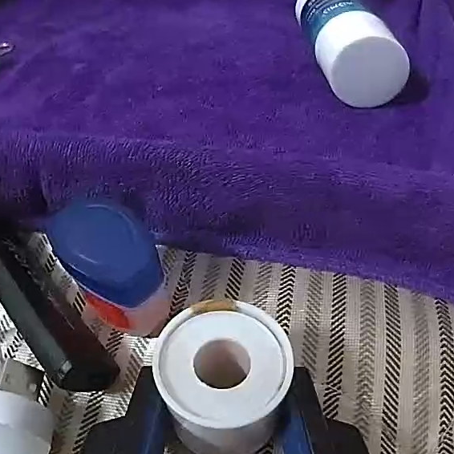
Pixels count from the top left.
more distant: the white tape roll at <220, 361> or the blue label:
blue label
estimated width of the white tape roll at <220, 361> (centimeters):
2.8
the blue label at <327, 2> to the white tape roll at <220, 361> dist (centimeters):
17.5
